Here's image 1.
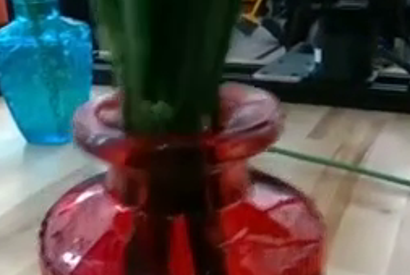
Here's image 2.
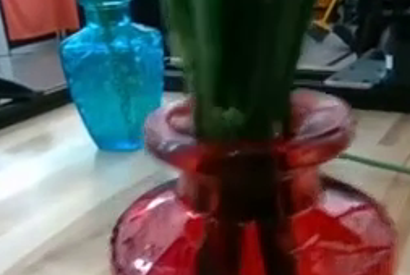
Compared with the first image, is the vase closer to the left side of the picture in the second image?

no

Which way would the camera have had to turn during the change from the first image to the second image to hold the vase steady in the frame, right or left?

right

